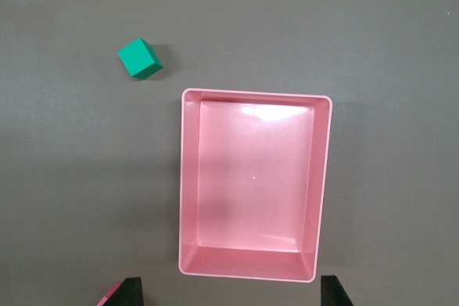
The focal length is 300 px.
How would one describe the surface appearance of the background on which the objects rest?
The surface is plain and grey, with soft shadows and no evident pattern.
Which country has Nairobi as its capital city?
Kenya
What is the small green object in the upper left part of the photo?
A cube-shaped block
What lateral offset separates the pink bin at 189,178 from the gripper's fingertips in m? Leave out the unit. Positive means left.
+0.102
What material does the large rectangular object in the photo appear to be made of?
Glossy plastic
